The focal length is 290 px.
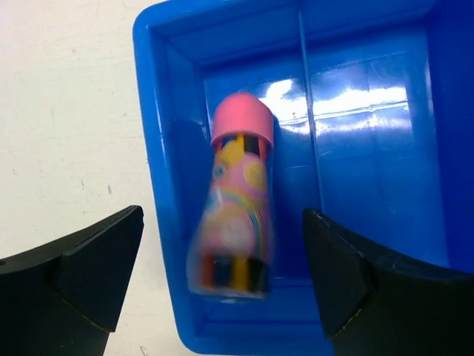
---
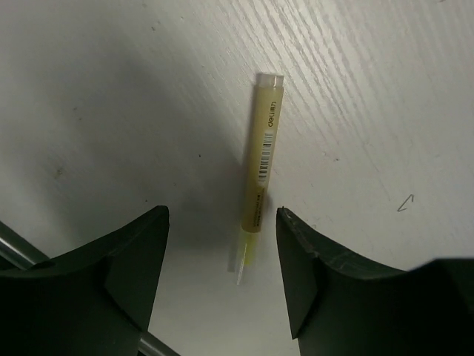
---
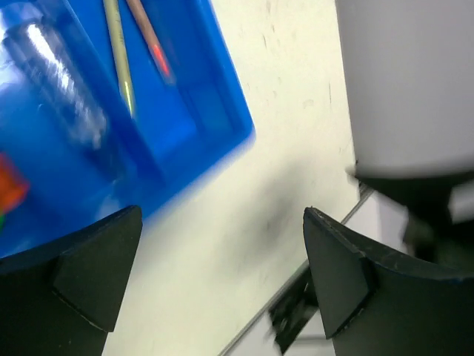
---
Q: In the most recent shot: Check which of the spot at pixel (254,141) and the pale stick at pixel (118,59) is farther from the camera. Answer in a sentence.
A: That's the spot at pixel (254,141).
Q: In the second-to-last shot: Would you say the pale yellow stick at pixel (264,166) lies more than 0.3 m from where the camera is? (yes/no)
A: No.
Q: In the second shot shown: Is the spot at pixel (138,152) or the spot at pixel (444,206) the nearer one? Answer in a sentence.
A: The spot at pixel (138,152) sits closer.
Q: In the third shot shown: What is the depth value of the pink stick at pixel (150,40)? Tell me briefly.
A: Depth: 0.283 m.
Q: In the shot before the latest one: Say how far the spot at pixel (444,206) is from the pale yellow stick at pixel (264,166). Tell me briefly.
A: Just about 0.117 m.
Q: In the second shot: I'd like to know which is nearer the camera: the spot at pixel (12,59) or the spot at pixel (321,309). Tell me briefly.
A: The spot at pixel (321,309), I think.
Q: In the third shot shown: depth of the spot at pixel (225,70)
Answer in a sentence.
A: It's about 0.255 m away.
